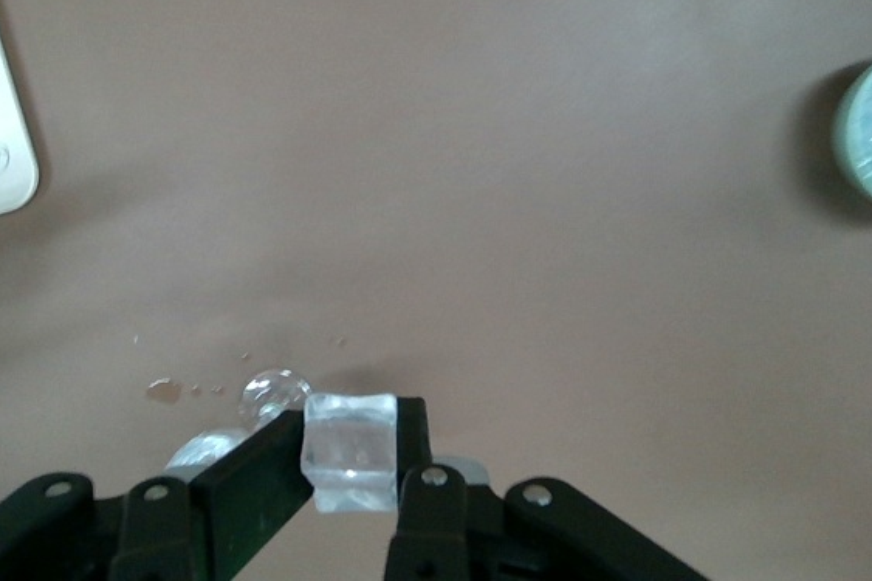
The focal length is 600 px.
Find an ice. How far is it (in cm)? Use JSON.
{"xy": [350, 429], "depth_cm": 13.9}
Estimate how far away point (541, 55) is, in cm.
49.8
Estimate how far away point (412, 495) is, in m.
0.111
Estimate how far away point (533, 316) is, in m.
0.521
